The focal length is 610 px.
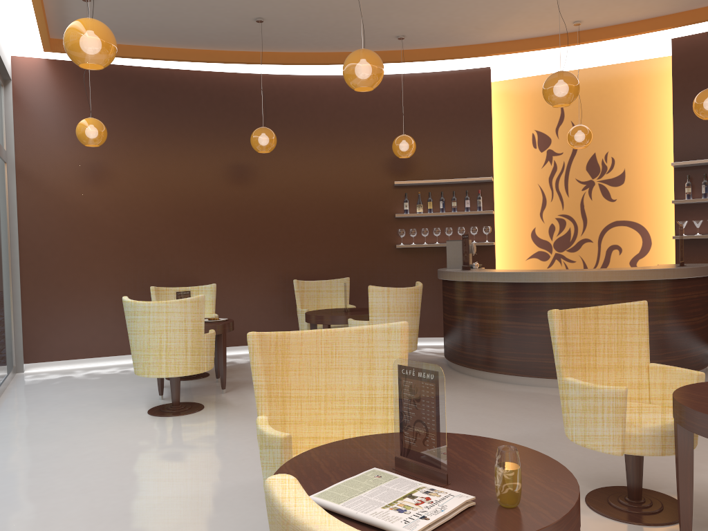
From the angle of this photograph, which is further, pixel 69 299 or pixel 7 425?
pixel 69 299

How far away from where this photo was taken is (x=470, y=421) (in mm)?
4740

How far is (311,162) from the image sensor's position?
8.52 meters

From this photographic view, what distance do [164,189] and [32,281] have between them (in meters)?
1.94

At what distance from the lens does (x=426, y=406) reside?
176cm

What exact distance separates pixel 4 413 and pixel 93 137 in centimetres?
274

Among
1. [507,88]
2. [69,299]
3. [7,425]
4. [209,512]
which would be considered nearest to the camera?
[209,512]

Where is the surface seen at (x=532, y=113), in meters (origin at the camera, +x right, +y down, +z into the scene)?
(2.59, -2.20, 8.88)

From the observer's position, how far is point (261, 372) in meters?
2.54

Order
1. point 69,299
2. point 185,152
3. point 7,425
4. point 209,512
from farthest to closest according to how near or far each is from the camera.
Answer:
point 185,152 > point 69,299 > point 7,425 > point 209,512

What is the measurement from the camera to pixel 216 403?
556 centimetres

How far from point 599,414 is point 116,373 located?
5.86 meters

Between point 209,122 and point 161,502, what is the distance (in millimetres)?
5857

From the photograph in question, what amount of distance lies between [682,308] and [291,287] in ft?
15.8

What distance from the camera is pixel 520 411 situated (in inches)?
196

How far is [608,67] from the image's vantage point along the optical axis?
27.7 ft

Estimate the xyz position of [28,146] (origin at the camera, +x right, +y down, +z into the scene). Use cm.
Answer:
(-393, -143, 740)

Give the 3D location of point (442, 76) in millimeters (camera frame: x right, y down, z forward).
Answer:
(1222, -2621, 8498)

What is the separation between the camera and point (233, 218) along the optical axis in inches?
326

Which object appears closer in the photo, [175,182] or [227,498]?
[227,498]

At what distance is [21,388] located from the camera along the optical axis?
648 cm

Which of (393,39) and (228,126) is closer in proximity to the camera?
(393,39)

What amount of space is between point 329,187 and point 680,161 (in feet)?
14.6
